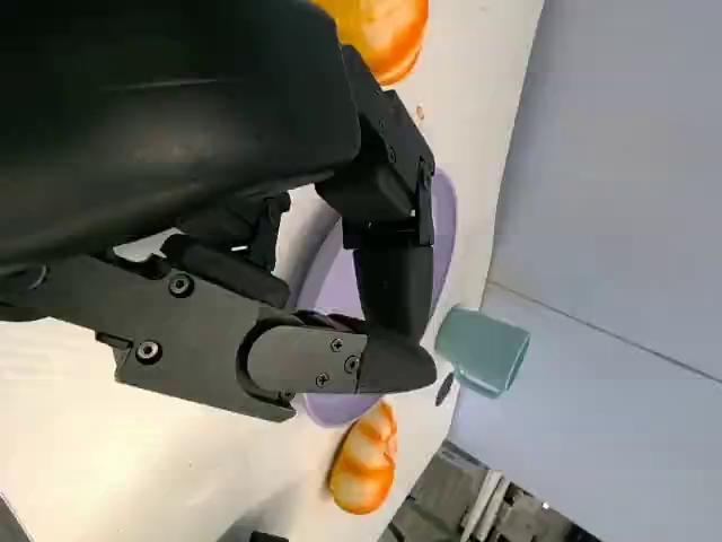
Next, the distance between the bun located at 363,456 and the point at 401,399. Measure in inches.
4.6 inches
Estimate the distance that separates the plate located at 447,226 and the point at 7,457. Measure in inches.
11.8 inches
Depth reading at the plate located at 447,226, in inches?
14.2 inches
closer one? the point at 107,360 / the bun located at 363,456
the point at 107,360
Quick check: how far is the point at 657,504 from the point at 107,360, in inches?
28.5 inches
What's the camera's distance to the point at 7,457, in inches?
6.0 inches
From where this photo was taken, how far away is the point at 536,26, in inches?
17.8 inches
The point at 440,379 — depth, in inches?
25.1 inches
